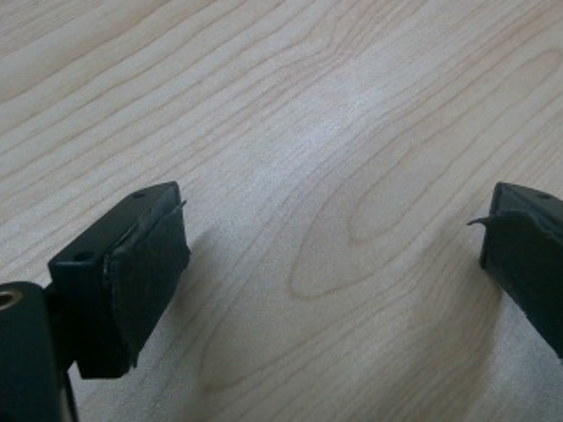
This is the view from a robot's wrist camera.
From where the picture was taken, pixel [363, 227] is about ten centimetres away.
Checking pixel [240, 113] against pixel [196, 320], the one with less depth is pixel [196, 320].
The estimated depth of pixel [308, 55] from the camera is thirteen centimetres.
